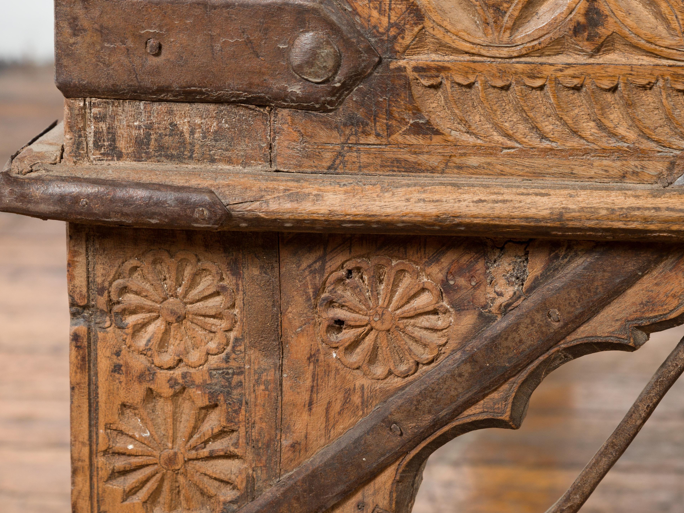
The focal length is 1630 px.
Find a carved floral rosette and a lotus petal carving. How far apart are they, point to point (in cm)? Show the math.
Carved floral rosette: pixel (175, 453), depth ≈ 73.1 cm
Lotus petal carving: pixel (383, 317), depth ≈ 70.5 cm
Difference across the image ≈ 11.2 cm
Depth difference = 73.1 − 70.5 = 2.6 cm
Straight-line distance = √(difference across the image² + depth difference²) = √(11.2² + 2.6²) = 11.5 cm
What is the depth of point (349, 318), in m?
0.707
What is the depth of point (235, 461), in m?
0.731
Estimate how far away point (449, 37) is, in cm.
66.6
